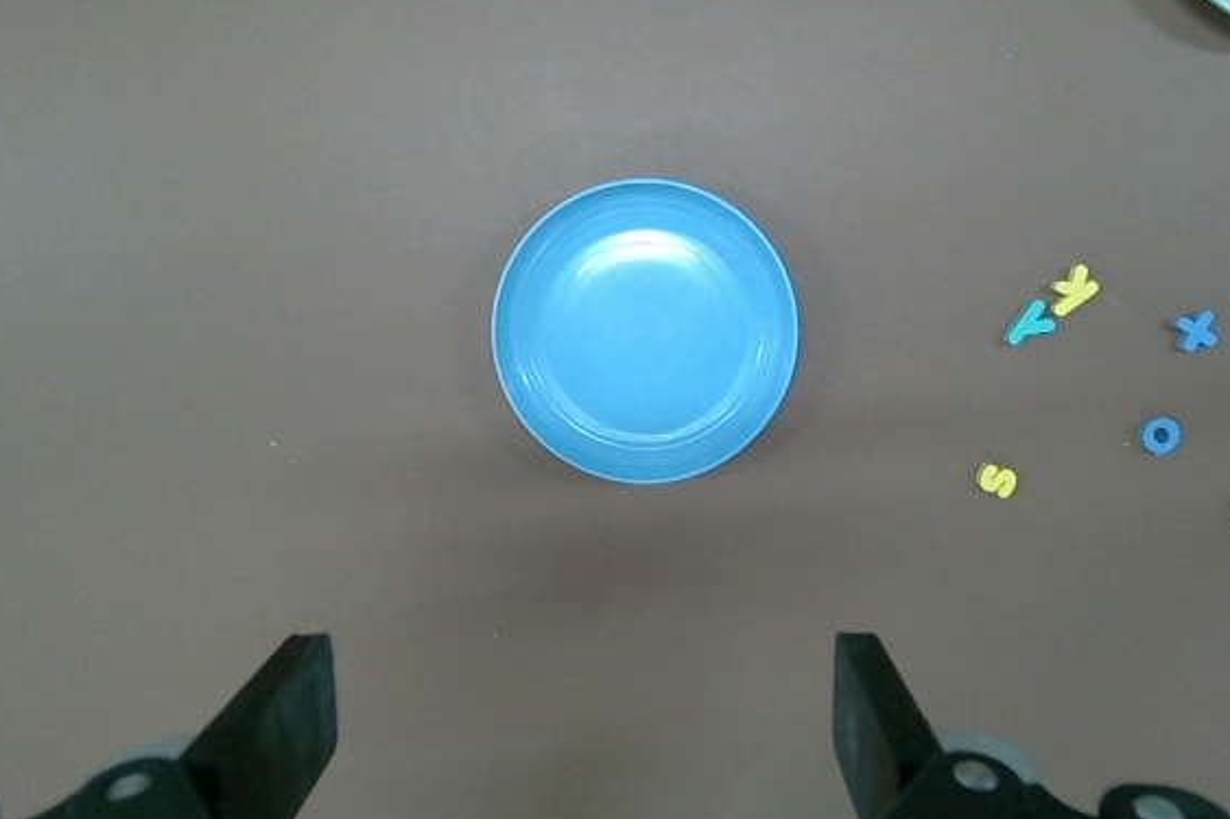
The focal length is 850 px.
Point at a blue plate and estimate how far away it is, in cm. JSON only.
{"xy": [645, 317], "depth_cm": 56.5}
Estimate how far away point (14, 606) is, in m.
0.592
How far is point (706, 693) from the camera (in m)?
0.596
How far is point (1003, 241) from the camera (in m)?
0.565
